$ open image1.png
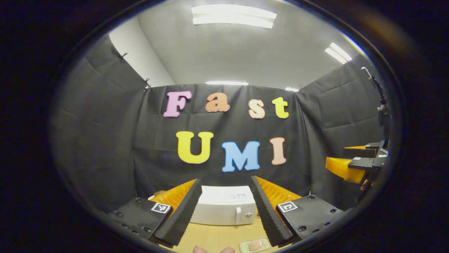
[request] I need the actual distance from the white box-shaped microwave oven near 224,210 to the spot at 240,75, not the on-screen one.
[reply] About 339.8 cm
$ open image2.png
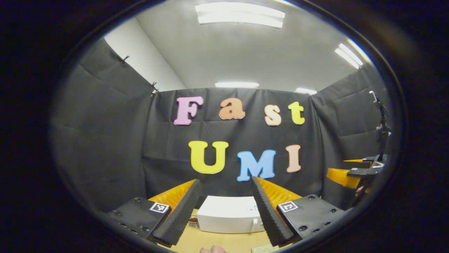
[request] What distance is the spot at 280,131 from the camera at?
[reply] About 104.1 cm
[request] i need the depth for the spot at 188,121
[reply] About 106.9 cm
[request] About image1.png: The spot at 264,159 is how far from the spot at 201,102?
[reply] About 95.2 cm
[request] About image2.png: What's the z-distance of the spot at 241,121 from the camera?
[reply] About 107.4 cm
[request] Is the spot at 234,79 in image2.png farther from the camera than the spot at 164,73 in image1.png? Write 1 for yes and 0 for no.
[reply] 1
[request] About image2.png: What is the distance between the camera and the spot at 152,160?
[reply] About 87.7 cm
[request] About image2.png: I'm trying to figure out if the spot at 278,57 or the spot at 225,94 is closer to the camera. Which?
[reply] The spot at 225,94
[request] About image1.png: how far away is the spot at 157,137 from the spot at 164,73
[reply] About 257.1 cm
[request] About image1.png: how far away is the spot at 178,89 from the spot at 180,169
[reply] About 102.9 cm
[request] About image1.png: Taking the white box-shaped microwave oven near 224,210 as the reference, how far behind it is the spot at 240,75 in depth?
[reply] About 245.1 cm
